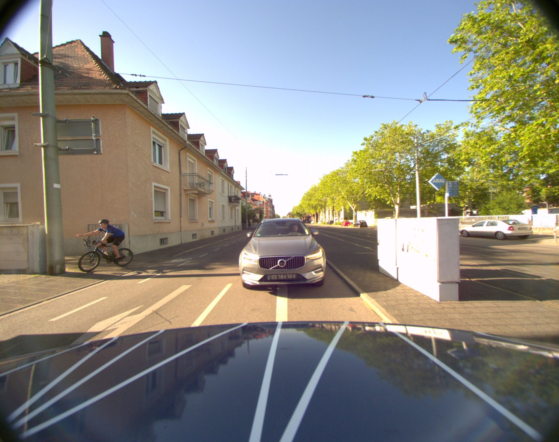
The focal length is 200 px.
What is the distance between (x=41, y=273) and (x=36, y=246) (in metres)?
0.82

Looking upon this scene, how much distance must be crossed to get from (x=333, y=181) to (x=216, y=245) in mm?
36066

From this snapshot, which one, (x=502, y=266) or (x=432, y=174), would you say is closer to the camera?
(x=502, y=266)

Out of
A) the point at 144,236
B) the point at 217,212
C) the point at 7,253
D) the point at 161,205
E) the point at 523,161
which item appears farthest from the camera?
the point at 217,212

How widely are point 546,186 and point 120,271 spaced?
7125cm

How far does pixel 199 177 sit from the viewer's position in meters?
17.3

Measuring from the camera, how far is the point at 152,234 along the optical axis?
11012mm

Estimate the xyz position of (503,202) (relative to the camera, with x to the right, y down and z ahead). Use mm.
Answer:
(24440, -2199, 21511)

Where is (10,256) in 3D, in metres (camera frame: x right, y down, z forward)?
(-7.99, 1.00, 5.81)

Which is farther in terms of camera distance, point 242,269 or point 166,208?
point 166,208

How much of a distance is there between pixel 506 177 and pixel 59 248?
5973 cm

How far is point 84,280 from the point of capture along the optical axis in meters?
6.00

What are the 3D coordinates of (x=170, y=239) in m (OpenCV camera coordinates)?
(-7.09, 1.05, 12.71)

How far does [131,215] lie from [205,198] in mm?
9434

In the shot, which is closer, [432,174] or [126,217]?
[126,217]

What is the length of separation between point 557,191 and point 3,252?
2575 inches

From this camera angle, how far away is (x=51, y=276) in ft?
19.0

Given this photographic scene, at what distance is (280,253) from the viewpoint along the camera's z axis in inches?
161

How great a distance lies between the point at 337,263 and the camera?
280 inches

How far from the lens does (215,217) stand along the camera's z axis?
21440 mm

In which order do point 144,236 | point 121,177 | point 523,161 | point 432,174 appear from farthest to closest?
1. point 432,174
2. point 523,161
3. point 144,236
4. point 121,177

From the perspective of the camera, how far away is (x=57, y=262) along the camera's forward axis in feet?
19.4

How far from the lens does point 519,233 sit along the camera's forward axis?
518 inches
